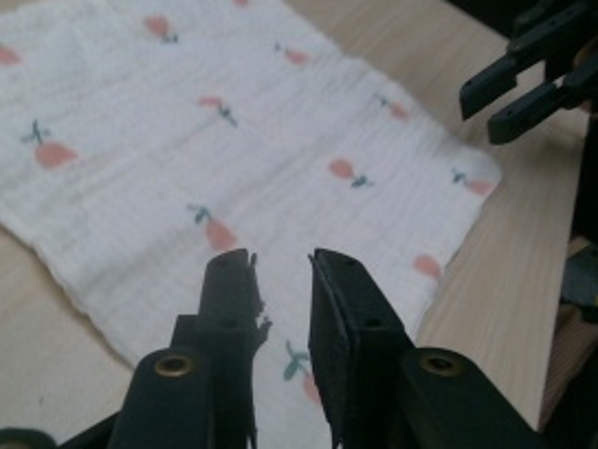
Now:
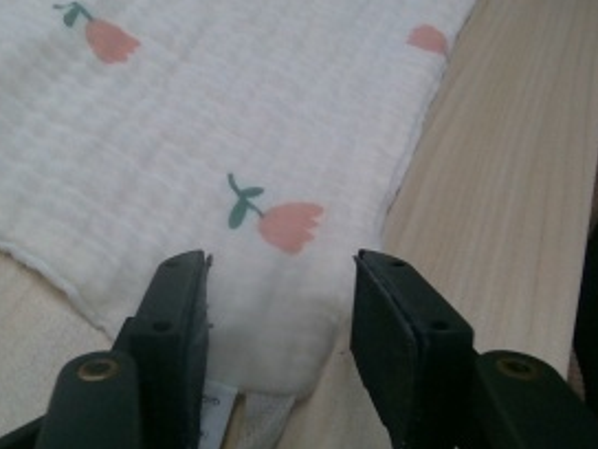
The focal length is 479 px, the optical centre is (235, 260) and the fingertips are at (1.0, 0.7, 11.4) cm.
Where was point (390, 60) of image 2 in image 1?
[399, 278]
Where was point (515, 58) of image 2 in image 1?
[489, 280]
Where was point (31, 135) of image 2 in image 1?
[163, 293]
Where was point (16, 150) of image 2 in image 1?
[152, 302]
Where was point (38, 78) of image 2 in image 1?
[172, 255]
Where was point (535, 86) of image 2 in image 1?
[503, 300]
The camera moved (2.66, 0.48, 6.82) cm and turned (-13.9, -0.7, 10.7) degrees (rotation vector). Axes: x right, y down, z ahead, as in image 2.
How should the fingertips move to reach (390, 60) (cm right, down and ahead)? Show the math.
Same point in image 1: (399, 278)
Lens distortion: small
With the camera's turn undone = (399, 278) rotated by (13.9, 0.7, -10.7) degrees = (400, 128)
Shift in y = 128 - 60 = 68 px
Pixels from centre = 128 - 260 = -132 px
Depth = (focal length · move down - pixels from centre · move ahead) / shift = (479 · 0.48 - (-132) · 6.82) / 68 = (229.92 - (-900.24)) / 68 = 1130.16 / 68 = 16.6 cm
Right of the camera = (x - centre x) · depth / focal length = (390 - 235) · 16.6 / 479 = 5.4 cm
Down from the camera = (y - centre y) · depth / focal length = (60 - 260) · 16.6 / 479 = -6.9 cm
From the fingertips = (right, down, depth) - fingertips = (5.4, -6.9, 16.6) - (1.0, 0.7, 11.4) = (4.4, -7.6, 5.2) cm
Between the fingers? no
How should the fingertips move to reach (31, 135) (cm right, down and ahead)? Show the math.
Same point in image 1: (163, 293)
Lens distortion: small
With the camera's turn undone = (163, 293) rotated by (13.9, 0.7, -10.7) degrees = (165, 189)
Shift in x = 165 - 31 = 134 px
Pixels from centre = 165 - 235 = -70 px
Depth = (focal length · move right - pixels from centre · move ahead) / shift = (479 · 2.66 - (-70) · 6.82) / 134 = (1274.14 - (-477.4)) / 134 = 1751.54 / 134 = 13.1 cm
Right of the camera = (x - centre x) · depth / focal length = (31 - 235) · 13.1 / 479 = -5.6 cm
Down from the camera = (y - centre y) · depth / focal length = (135 - 260) · 13.1 / 479 = -3.4 cm
From the fingertips = (right, down, depth) - fingertips = (-5.6, -3.4, 13.1) - (1.0, 0.7, 11.4) = (-6.6, -4.1, 1.7) cm
Between the fingers? no
